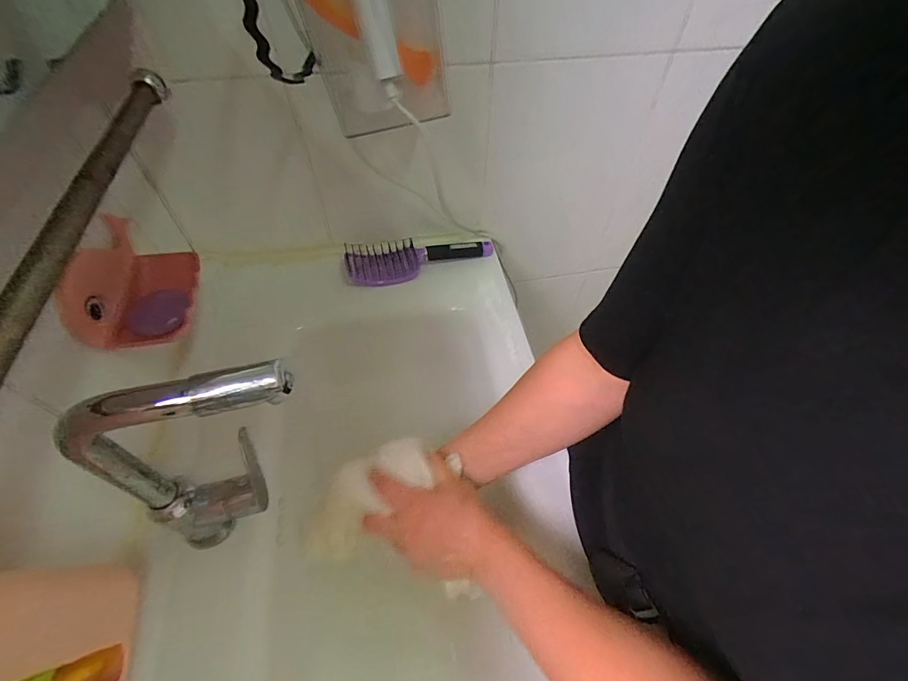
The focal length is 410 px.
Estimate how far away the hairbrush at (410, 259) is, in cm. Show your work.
Edge pixels: (344, 267), (494, 250)
True size across the view: about 24.8 cm
Size in the image = sqrt((494 - 344)^2 + (267 - 250)^2) = 151 px
Depth = focal length * true size / size in the image = 410 * 24.8 / 151 = 67.3 cm
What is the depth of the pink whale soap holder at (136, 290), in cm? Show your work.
Edge pixels: (67, 267), (188, 326)
True size across the view: about 14.0 cm
Size in the image = sqrt((188 - 67)^2 + (326 - 267)^2) = 135 px
Depth = focal length * true size / size in the image = 410 * 14.0 / 135 = 42.5 cm
